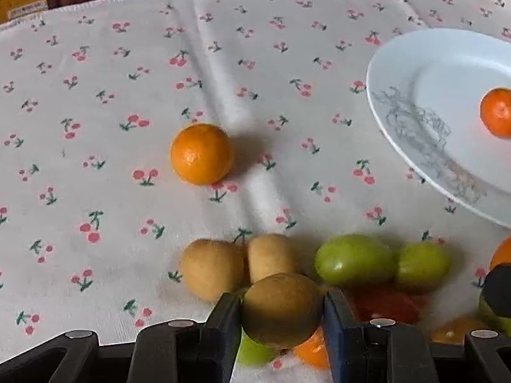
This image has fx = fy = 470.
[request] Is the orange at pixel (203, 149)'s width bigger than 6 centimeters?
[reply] No
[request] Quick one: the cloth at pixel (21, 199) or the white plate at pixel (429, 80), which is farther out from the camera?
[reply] The white plate, I'd say.
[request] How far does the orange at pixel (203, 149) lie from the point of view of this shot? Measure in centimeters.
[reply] It's 23.4 centimeters away.
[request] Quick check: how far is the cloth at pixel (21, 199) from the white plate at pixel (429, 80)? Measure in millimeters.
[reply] Around 280 millimeters.
